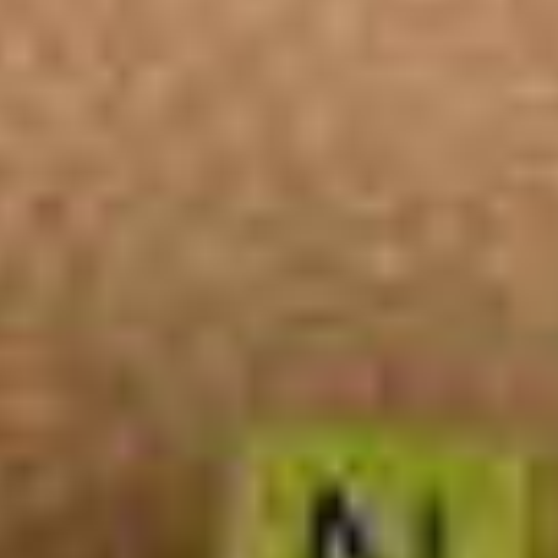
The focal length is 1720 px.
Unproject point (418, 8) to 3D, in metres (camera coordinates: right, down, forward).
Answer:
(0.023, -0.044, 0.282)

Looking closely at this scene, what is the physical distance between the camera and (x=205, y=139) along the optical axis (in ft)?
0.873

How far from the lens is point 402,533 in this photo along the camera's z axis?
0.195 meters

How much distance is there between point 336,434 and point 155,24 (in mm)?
100

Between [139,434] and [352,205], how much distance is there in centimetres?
5.0

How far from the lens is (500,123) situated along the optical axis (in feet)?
0.887

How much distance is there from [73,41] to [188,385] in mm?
65

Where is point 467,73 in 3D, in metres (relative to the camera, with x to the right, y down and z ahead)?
(0.030, -0.032, 0.275)

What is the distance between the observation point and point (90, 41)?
0.276m

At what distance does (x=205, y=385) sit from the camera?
24.3 cm

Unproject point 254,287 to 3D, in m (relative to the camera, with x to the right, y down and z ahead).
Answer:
(-0.004, 0.001, 0.252)

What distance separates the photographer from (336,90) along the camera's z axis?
272 mm

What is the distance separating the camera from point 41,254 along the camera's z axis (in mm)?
254

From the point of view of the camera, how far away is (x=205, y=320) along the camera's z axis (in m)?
0.249

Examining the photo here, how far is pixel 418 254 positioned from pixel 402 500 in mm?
66

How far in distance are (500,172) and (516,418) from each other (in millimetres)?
43

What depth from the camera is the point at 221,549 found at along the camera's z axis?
194 millimetres

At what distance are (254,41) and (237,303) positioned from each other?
0.161 ft
